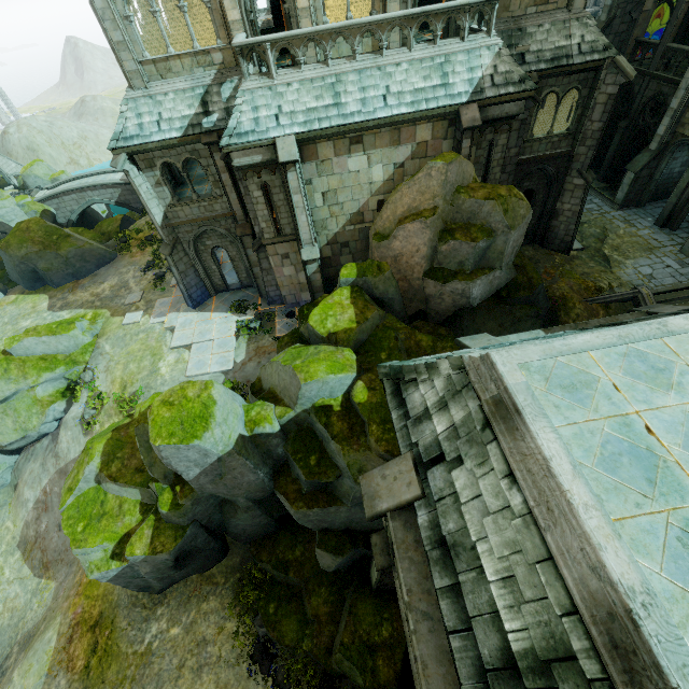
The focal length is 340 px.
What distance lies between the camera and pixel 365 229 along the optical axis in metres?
16.3

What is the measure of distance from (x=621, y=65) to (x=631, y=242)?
10.4 meters

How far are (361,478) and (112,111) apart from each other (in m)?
93.3

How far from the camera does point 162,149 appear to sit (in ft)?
47.8

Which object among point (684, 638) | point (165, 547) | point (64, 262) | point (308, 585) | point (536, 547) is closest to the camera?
point (684, 638)

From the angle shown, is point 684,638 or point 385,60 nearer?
point 684,638

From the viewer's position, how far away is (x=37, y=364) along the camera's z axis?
18.8 meters

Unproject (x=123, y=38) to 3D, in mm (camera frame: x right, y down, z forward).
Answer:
(-8163, -11301, 12711)

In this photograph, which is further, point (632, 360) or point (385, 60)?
point (385, 60)

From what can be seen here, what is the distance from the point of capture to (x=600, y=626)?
300 centimetres

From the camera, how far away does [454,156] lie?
12328mm

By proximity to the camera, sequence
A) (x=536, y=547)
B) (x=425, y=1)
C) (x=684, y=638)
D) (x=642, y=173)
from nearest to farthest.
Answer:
(x=684, y=638) < (x=536, y=547) < (x=425, y=1) < (x=642, y=173)

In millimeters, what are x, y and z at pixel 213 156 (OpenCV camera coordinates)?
(-5675, -8150, 14945)

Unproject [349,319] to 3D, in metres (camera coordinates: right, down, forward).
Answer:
(0.17, -0.90, 12.30)

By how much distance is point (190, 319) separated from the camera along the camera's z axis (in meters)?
19.5

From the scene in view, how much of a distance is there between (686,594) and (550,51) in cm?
1894

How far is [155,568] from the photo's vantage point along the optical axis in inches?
441

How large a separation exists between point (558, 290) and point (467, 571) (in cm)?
1809

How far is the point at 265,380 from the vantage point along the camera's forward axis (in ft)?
41.9

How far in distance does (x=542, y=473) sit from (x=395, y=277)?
11766mm

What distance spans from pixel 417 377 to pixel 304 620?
1175cm

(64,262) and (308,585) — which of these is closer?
(308,585)

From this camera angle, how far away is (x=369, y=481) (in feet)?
18.8
